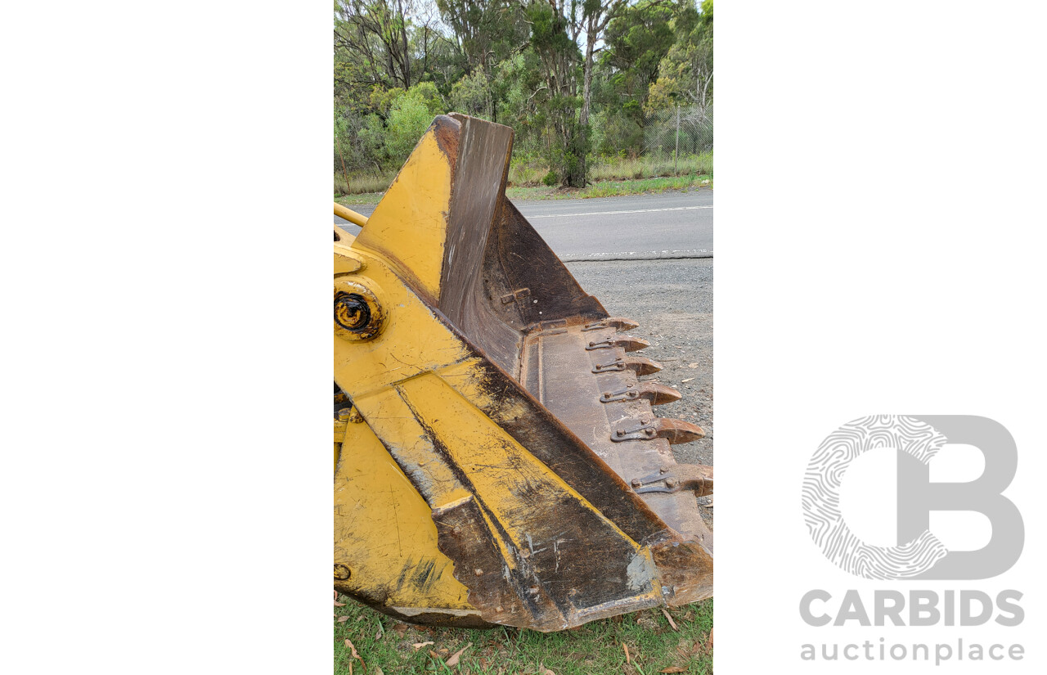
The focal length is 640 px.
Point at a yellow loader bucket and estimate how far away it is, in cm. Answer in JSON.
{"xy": [497, 416], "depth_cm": 161.6}
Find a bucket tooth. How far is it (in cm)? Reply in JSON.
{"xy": [658, 430], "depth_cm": 223.0}
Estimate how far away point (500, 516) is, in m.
1.685
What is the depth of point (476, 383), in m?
1.595
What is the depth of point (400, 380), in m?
1.595
